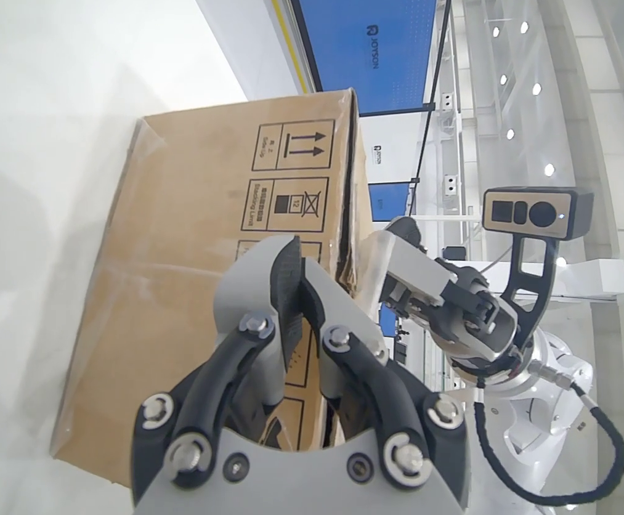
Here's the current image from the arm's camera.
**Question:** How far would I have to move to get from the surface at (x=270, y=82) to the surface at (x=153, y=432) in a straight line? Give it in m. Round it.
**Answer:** about 2.18 m

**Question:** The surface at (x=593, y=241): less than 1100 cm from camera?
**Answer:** yes

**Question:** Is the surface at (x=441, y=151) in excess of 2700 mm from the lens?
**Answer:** yes

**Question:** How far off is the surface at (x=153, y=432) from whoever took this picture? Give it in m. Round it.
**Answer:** about 0.06 m

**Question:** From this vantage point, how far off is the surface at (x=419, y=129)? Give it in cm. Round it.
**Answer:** about 305 cm

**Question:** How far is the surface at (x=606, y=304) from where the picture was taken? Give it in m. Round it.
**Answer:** about 4.38 m

